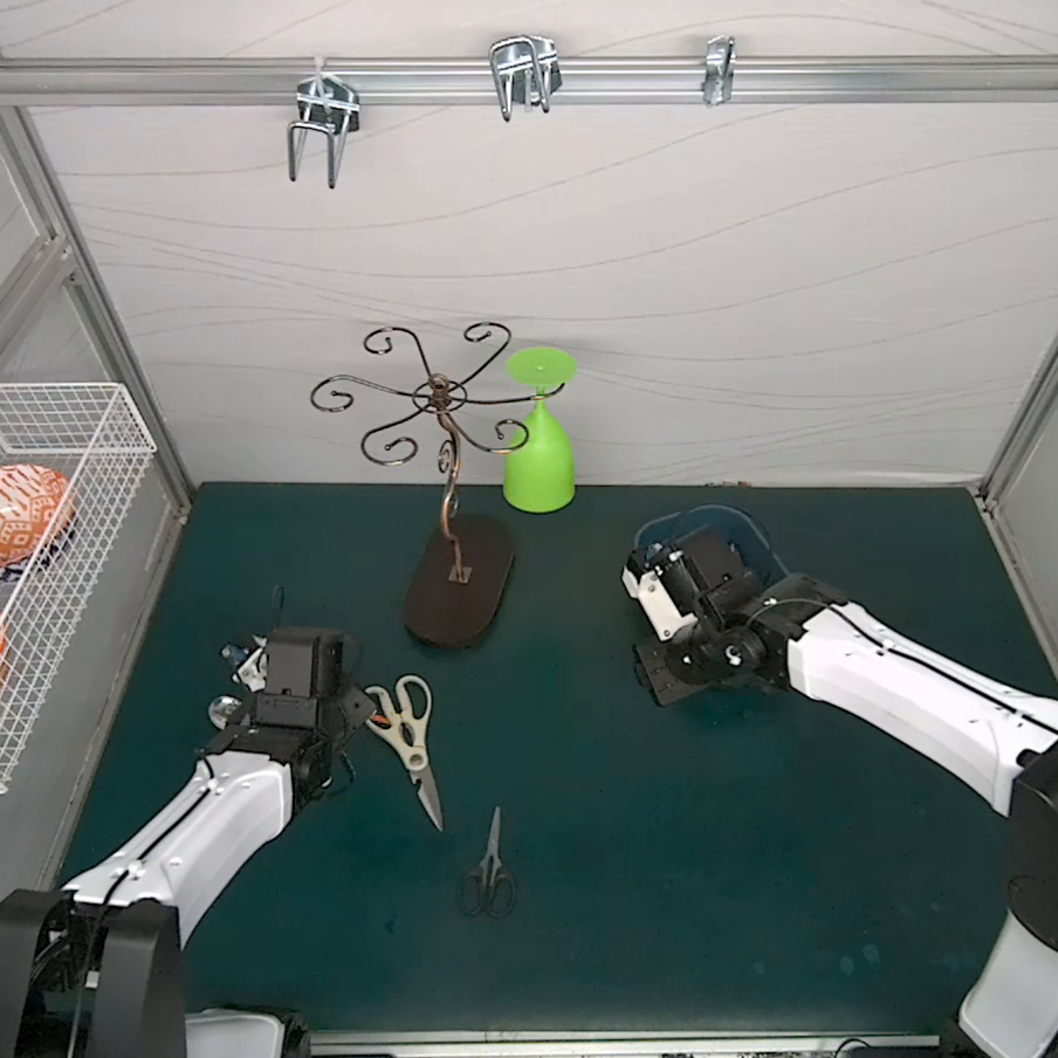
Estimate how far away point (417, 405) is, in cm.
87.5
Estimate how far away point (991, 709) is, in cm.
52.0
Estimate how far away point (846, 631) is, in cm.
59.2
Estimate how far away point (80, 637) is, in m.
0.688
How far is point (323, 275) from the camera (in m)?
1.019
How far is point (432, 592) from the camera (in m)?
1.100
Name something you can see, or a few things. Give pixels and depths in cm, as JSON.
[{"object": "small black scissors", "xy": [486, 886], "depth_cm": 87.2}, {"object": "copper cup holder stand", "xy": [458, 592], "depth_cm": 110.8}, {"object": "green plastic goblet", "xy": [541, 458], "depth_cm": 94.5}]
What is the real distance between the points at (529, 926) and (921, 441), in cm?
83.9
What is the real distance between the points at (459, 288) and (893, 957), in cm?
86.4
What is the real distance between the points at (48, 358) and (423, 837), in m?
0.682
